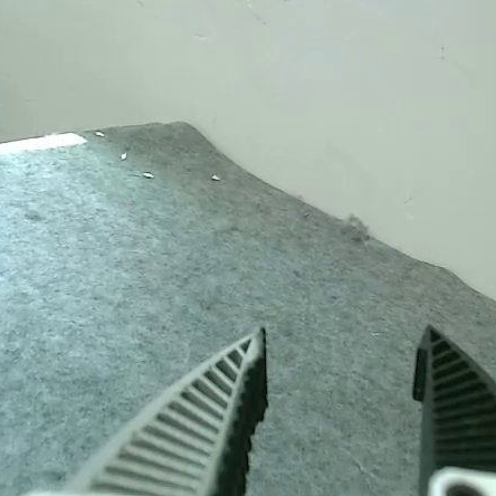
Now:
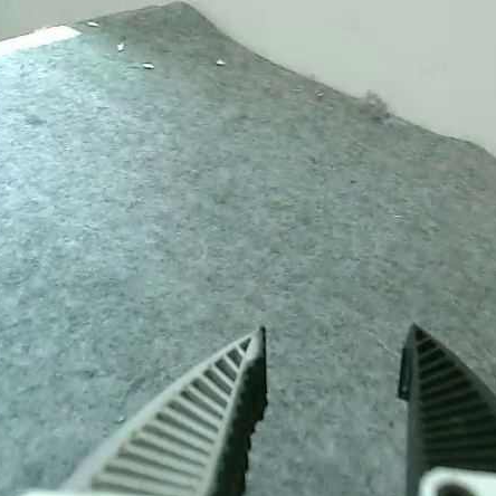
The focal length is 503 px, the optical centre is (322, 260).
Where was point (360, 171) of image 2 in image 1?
[341, 288]
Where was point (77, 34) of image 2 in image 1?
[84, 141]
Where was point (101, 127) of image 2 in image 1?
[97, 228]
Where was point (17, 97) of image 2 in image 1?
[19, 193]
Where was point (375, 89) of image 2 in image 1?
[357, 213]
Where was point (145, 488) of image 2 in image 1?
on the gripper
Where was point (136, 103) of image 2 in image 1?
[133, 208]
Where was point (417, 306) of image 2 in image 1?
[393, 426]
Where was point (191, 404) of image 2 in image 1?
on the gripper
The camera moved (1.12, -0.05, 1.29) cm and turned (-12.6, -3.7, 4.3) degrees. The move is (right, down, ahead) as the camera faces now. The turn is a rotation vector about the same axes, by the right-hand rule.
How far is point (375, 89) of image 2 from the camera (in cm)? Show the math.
In image 1: (357, 213)
Lens distortion: small
Corrected for the turn = (357, 213) rotated by (12.6, 3.7, -4.3) degrees = (384, 93)
Shift in x = 384 - 375 = 9 px, too small to triangulate
Depth by eye ≈ 47.2 cm
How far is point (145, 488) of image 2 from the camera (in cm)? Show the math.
In image 1: it moves with the camera, so can't triangulate
Depth by eye ≈ 7.7 cm
